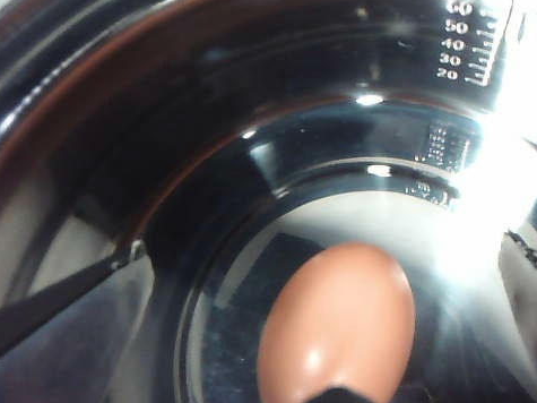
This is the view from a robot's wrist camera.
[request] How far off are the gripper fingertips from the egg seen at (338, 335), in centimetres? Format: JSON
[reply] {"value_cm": 2.2}
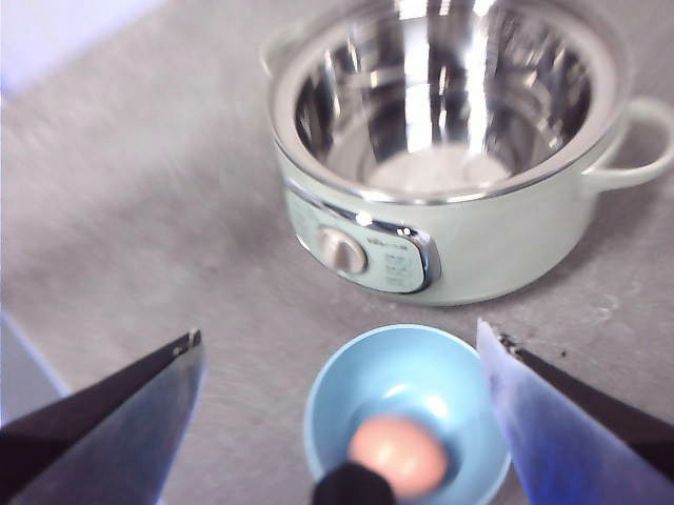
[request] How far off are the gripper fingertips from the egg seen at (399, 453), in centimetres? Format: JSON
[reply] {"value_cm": 18.7}
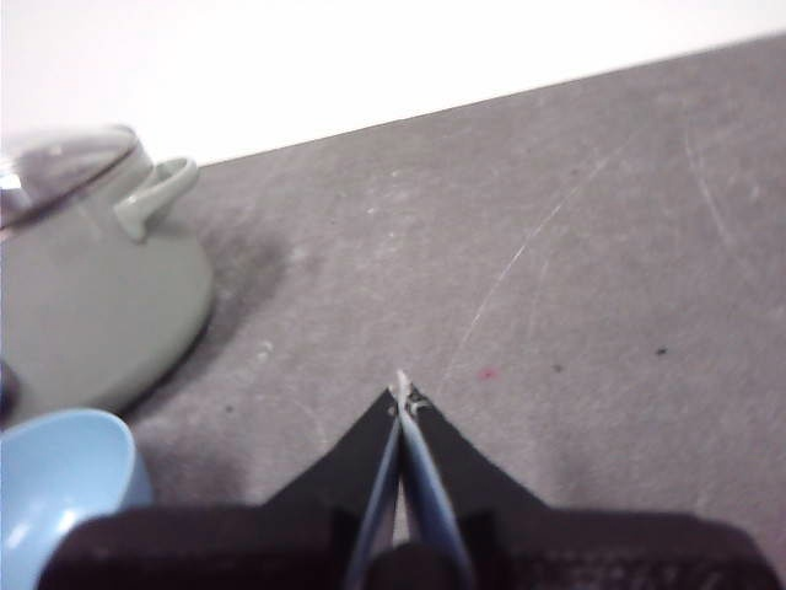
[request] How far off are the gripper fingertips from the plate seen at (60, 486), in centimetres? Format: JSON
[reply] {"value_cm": 23.9}
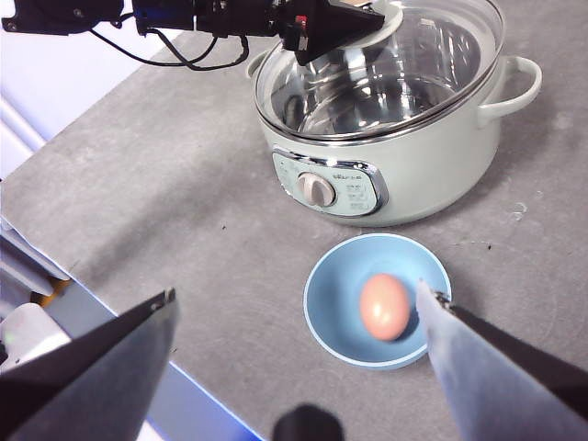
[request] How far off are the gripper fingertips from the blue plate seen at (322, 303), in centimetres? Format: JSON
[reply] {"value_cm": 24.3}
